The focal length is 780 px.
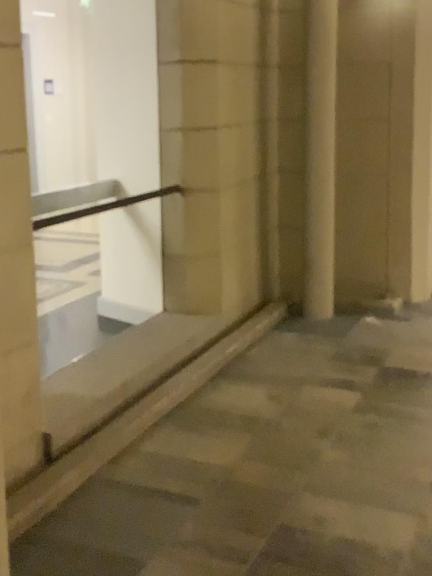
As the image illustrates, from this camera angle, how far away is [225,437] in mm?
3515

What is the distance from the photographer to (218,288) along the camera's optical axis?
16.4 ft

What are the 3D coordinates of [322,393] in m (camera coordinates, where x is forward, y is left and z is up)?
(3.98, -0.53, -0.52)

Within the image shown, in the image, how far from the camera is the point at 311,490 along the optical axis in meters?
3.08

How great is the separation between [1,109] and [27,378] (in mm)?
1186

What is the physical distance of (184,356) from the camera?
4420mm

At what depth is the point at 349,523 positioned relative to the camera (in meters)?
2.85

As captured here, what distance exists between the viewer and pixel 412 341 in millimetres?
4732

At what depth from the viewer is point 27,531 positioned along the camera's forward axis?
282 cm

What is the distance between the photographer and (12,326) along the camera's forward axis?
3163 mm

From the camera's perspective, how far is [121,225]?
15.8 ft

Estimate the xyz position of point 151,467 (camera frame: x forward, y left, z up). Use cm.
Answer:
(325, 26, -72)

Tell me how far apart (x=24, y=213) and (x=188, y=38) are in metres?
1.92

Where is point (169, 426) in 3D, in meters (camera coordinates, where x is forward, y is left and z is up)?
(3.62, 0.21, -0.62)
